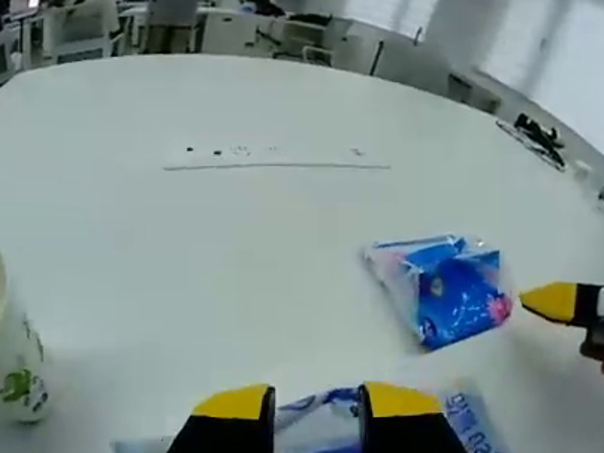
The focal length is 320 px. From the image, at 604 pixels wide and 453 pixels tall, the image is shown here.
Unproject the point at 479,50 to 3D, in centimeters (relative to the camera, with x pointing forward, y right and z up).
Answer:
(219.1, 154.0, 161.0)

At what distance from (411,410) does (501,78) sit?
288.2cm

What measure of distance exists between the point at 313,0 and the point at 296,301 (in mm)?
5509

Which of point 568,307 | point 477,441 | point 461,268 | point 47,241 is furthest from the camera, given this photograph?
point 461,268

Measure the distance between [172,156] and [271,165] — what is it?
0.114 meters

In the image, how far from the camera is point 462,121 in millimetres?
856

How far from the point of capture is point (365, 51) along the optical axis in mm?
3149

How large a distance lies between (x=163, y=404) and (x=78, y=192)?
0.224 m

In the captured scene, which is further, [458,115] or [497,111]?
[497,111]

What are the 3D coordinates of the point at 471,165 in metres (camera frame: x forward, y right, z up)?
(0.558, 0.333, 0.127)

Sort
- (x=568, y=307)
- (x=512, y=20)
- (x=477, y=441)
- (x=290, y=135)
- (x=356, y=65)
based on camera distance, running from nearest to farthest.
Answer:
(x=477, y=441)
(x=568, y=307)
(x=290, y=135)
(x=512, y=20)
(x=356, y=65)

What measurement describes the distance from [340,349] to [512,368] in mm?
161

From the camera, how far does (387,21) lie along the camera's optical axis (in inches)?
121.38

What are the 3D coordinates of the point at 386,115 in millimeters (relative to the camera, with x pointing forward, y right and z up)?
(632, 177, 238)

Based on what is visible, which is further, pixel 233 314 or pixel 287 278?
pixel 287 278

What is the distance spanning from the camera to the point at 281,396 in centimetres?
16.6

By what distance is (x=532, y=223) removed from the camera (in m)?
0.447

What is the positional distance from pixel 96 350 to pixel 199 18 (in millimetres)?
2974

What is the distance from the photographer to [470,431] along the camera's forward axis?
0.148 m

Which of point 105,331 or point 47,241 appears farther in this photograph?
point 47,241

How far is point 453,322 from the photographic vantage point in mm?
232

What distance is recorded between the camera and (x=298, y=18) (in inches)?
111.30

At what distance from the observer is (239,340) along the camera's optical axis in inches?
7.47
